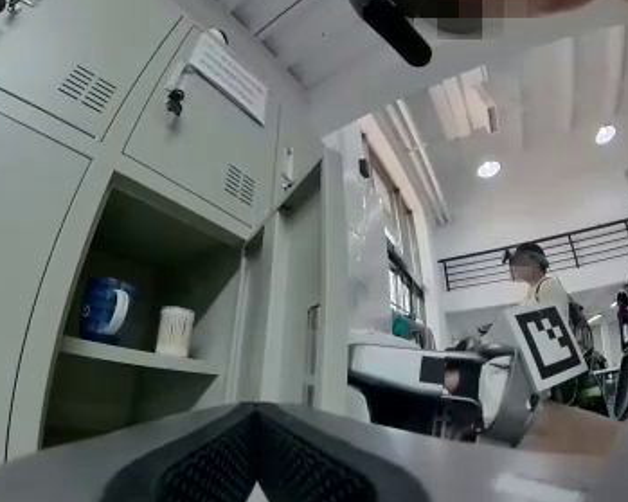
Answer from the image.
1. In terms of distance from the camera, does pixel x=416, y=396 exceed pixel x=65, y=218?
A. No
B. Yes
A.
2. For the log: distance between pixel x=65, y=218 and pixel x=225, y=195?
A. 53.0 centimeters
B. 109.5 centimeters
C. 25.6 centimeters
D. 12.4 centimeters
C.
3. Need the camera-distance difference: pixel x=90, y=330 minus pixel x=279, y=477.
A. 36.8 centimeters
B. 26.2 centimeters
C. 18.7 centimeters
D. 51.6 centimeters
C.
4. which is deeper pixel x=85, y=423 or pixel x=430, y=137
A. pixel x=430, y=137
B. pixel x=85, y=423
A.
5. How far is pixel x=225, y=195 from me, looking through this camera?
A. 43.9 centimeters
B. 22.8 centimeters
A.
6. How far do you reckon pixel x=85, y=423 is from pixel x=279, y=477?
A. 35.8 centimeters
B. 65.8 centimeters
B.
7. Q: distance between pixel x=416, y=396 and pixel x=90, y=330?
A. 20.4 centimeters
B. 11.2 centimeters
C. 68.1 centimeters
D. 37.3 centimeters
D.
